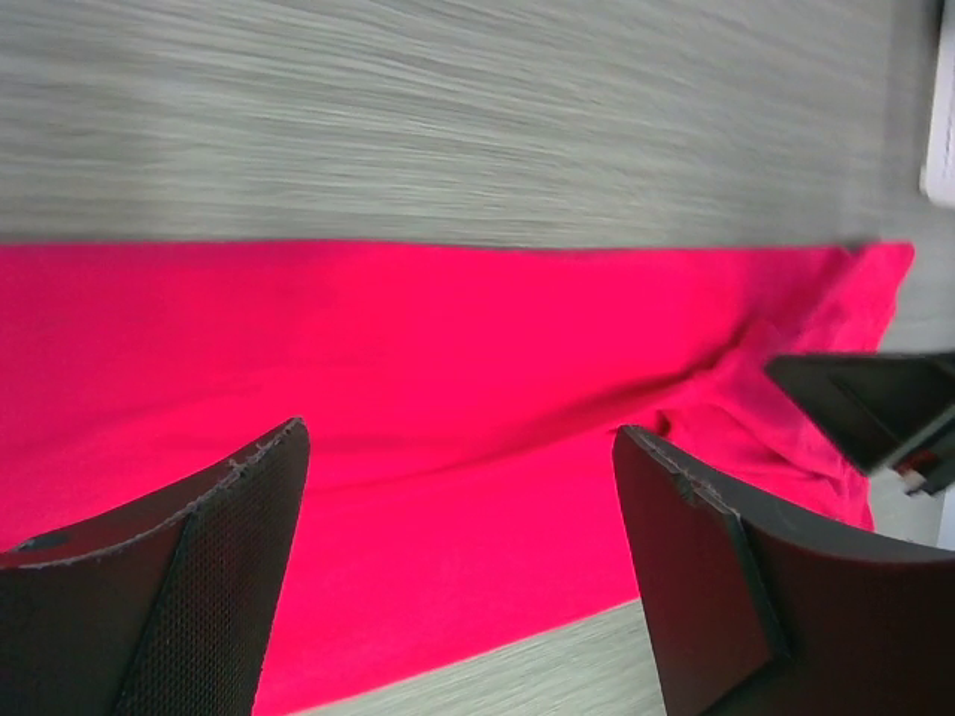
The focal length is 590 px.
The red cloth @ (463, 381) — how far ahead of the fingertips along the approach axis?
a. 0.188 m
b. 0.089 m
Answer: b
